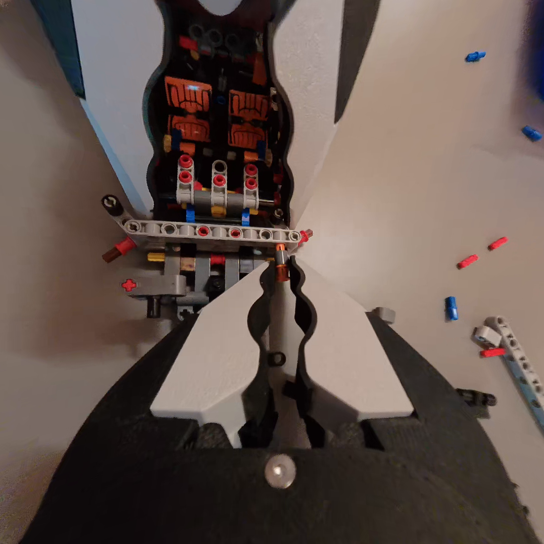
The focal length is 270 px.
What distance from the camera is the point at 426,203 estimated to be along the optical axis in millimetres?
193

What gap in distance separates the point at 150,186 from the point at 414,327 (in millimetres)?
171

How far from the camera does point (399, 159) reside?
7.88 inches

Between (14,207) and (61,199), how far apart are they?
2.3cm

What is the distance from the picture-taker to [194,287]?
0.493 ft

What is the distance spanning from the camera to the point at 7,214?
153 millimetres

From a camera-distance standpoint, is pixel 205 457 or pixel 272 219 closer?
pixel 205 457

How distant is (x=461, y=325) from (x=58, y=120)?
285 mm

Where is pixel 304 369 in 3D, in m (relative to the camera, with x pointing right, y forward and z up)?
(0.009, 0.072, -0.027)

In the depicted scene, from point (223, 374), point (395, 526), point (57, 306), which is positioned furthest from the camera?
point (57, 306)

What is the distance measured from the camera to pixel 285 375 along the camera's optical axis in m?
0.150

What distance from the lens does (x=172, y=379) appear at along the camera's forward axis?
70 mm

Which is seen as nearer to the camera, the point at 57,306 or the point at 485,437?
the point at 485,437

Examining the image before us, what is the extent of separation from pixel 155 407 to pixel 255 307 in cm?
4.5

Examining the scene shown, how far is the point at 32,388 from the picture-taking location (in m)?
0.133

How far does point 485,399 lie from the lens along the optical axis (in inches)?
6.08

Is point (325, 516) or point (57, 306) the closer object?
point (325, 516)

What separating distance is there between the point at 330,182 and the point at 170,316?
135 millimetres

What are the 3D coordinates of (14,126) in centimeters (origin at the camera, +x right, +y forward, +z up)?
(-14.8, 16.6, 8.3)

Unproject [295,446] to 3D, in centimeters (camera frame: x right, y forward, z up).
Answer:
(1.3, 14.1, -9.7)

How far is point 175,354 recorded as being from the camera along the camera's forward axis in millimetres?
78

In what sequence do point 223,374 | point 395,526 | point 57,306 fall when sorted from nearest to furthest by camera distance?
1. point 395,526
2. point 223,374
3. point 57,306

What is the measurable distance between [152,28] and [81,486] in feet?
0.407
